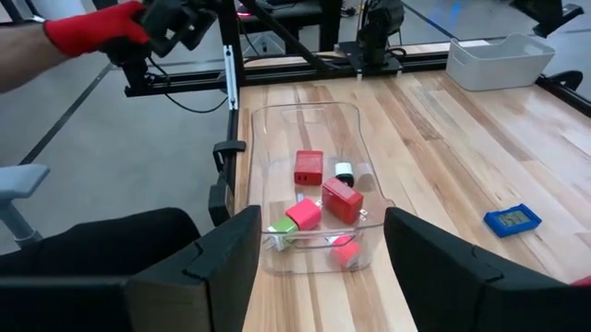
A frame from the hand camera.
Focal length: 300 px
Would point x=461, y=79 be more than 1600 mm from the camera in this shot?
no
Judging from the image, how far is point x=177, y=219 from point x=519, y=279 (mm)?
639
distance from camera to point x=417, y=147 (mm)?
565
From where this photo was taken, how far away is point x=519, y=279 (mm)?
58
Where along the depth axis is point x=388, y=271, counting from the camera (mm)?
380
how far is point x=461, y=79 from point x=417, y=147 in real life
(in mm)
292
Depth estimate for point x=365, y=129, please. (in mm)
612
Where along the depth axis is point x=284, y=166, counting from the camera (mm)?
537
